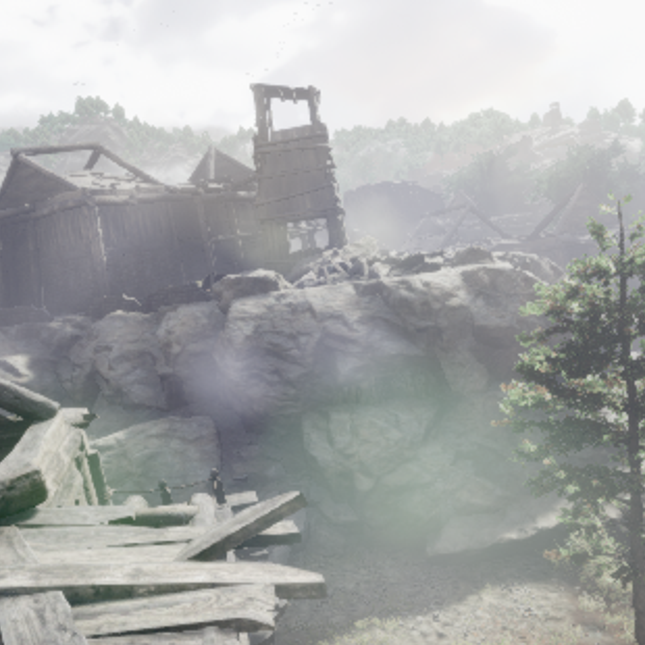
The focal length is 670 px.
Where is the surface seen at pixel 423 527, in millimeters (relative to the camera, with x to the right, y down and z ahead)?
(2551, 5171, 17228)

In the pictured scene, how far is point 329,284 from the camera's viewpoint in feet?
76.1

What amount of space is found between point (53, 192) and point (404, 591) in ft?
85.7

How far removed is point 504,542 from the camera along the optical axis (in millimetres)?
15864

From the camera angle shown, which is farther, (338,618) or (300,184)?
(300,184)

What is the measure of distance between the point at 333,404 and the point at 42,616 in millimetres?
15377

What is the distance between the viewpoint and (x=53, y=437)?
10560 mm

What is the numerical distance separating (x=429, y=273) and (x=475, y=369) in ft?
11.8

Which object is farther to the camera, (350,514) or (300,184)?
(300,184)

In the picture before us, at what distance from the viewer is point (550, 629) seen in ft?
44.4

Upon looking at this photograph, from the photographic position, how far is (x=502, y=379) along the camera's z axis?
19969 millimetres

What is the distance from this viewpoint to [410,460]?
17.8 m

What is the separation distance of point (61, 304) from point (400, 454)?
2189 centimetres

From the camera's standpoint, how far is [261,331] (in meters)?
21.0

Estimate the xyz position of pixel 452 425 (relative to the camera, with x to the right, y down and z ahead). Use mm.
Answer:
(3630, 2846, 18879)

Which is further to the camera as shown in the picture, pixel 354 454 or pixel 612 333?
pixel 354 454

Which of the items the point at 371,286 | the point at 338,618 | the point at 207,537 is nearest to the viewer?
the point at 207,537

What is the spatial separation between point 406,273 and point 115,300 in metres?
13.1

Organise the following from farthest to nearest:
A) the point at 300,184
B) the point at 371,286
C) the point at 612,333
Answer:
the point at 300,184 → the point at 371,286 → the point at 612,333

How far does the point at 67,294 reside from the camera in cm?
3264

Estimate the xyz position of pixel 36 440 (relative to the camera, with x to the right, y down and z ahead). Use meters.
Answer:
(-4.31, 1.75, 10.02)

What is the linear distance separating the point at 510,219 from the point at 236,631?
226 ft

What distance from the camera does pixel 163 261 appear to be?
34.4 metres
